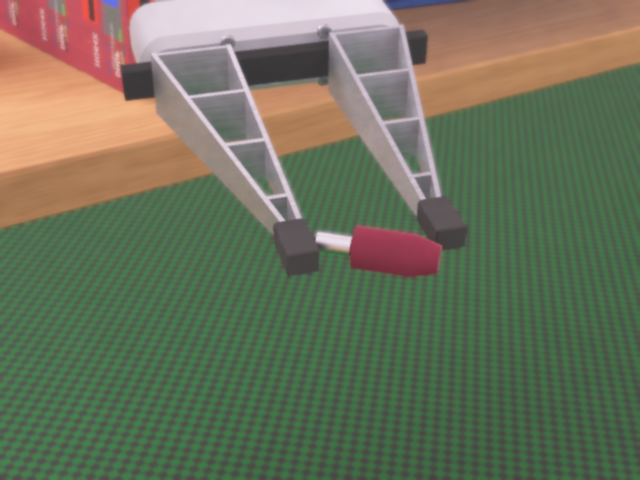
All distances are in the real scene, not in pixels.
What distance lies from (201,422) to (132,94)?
1459 millimetres

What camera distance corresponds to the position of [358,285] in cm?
219.2

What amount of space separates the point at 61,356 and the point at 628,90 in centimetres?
214.7

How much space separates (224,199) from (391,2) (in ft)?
5.79

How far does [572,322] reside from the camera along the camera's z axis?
2.08 metres

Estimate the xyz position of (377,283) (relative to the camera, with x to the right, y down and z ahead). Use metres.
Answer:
(0.120, 0.090, 2.201)

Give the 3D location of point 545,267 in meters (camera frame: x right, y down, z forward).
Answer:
(0.486, 0.059, 2.283)

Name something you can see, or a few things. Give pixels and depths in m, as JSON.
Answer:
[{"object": "plug", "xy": [384, 251], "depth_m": 0.277}]

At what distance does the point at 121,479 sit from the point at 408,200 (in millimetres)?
1417

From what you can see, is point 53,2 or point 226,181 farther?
point 53,2

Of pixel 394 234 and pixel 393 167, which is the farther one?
pixel 393 167

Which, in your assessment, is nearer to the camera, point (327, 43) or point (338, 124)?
point (327, 43)

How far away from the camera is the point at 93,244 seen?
2324mm

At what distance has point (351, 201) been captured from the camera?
100.73 inches

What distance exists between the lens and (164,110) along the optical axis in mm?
353

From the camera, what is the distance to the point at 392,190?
262.2cm

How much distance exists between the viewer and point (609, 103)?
10.636 ft

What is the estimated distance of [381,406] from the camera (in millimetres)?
1817
